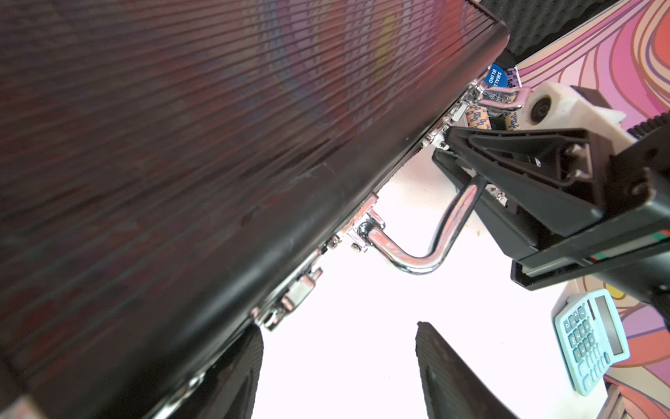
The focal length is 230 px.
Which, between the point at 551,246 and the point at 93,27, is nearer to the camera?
the point at 93,27

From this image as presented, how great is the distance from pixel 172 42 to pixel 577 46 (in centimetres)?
76.6

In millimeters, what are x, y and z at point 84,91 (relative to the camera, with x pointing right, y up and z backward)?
(-68, 29, -63)

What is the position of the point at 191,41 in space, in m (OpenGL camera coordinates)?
(-0.049, 0.052, -0.079)

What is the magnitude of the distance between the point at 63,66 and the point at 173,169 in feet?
0.126

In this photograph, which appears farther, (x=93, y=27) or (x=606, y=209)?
(x=606, y=209)

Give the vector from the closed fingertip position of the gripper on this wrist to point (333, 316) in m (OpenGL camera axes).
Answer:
(-0.001, -0.034, -0.098)

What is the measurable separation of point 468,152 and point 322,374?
17.9 centimetres

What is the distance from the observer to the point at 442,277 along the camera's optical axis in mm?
270

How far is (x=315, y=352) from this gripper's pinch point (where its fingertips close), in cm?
10.2

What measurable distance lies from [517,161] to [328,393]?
0.652 feet

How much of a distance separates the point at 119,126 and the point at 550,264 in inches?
8.40

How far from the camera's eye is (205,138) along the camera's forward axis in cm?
7.0

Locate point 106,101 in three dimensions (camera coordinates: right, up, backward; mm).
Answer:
(-63, 27, -64)

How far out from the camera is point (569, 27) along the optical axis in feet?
1.168

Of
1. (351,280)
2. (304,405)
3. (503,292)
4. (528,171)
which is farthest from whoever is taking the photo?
(503,292)

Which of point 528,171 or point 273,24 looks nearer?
point 273,24

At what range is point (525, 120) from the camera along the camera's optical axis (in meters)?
0.202

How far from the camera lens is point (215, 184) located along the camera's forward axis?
0.069m

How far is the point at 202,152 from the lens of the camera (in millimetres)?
69

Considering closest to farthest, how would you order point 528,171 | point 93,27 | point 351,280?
point 93,27 < point 528,171 < point 351,280

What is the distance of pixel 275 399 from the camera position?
0.160 m

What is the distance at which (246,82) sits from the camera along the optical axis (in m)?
0.081

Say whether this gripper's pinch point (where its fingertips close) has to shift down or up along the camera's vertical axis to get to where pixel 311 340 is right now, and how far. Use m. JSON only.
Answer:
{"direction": "down", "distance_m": 0.046}

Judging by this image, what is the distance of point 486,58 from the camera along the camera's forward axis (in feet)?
0.492

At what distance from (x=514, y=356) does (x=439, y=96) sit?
0.359 m

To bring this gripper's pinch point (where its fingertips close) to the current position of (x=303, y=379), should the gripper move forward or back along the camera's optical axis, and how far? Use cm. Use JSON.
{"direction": "forward", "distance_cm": 7.7}
